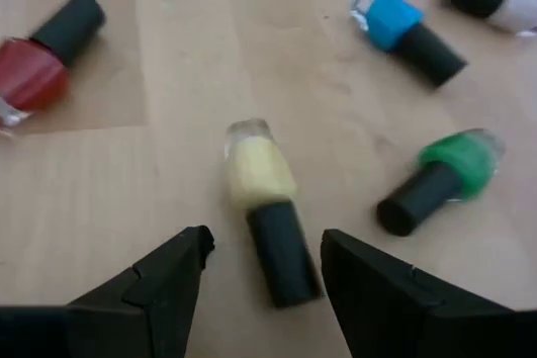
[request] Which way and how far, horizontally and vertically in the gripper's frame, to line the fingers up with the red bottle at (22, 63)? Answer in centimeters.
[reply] Move the gripper 8.3 cm to the left and 5.6 cm up.
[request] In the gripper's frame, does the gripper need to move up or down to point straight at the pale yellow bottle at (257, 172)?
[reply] You'd move up.
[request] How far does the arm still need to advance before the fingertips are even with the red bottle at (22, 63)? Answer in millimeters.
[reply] Around 28 mm forward.
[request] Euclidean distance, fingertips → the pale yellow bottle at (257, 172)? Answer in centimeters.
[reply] My estimate: 2.3 cm.
